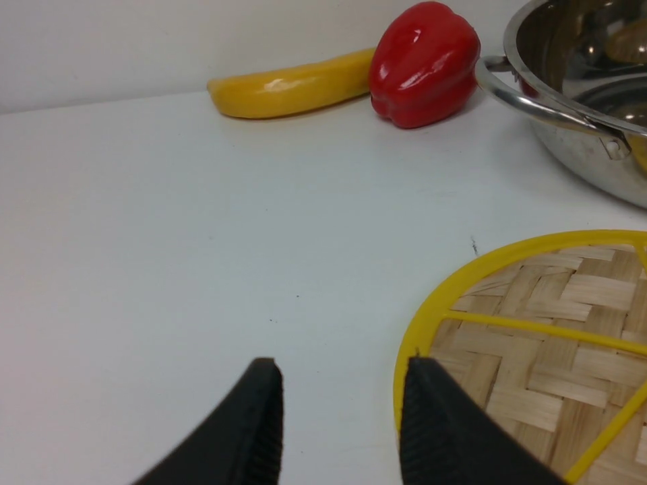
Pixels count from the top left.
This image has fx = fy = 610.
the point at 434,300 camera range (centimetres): 31.7
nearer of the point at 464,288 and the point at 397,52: point at 464,288
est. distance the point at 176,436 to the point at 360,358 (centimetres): 9.5
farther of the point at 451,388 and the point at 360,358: point at 360,358
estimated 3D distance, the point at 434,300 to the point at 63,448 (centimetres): 19.1
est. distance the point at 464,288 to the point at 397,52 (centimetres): 21.6
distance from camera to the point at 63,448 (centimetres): 27.9
